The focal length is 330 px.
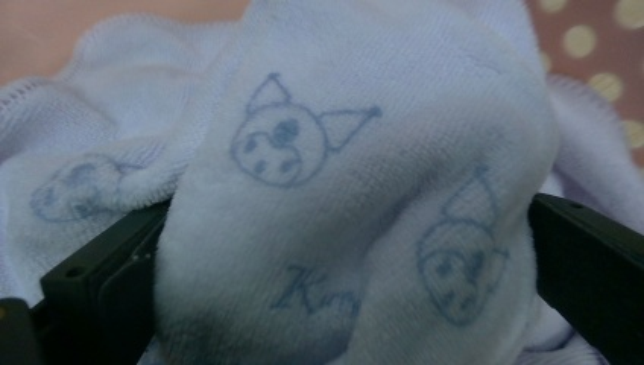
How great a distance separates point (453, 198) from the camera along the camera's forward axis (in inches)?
2.68

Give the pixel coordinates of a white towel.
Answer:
(357, 198)

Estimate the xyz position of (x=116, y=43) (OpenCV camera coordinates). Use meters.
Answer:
(-0.073, -0.049, 0.115)

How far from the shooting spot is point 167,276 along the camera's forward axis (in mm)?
68

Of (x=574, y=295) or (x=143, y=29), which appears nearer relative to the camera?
(x=574, y=295)

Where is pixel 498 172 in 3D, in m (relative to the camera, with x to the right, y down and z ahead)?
(0.037, -0.002, 0.068)

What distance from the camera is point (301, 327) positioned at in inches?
2.75

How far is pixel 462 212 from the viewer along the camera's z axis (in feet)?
0.222

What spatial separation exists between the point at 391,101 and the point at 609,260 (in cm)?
5.5

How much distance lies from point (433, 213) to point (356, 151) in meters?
0.021

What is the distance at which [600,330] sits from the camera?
70mm

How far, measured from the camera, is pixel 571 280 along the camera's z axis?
0.075m

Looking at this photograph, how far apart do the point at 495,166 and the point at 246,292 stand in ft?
0.189

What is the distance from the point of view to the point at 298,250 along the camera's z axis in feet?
0.217

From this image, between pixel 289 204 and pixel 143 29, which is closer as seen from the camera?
pixel 289 204

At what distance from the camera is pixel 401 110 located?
0.065 m
